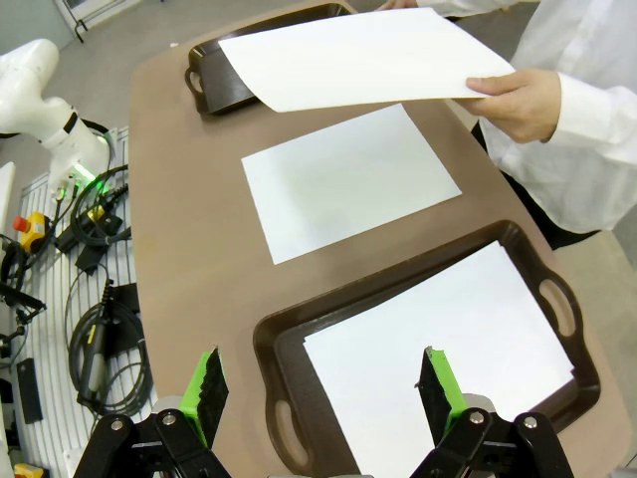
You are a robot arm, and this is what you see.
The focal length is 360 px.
At full length, the sheet at (x=325, y=186) measures close to 29.3 centimetres.
The depth of the sheet at (x=325, y=186) is 54.2 centimetres.
The distance between the lens and the tray at (x=291, y=378) is 42.3 centimetres.
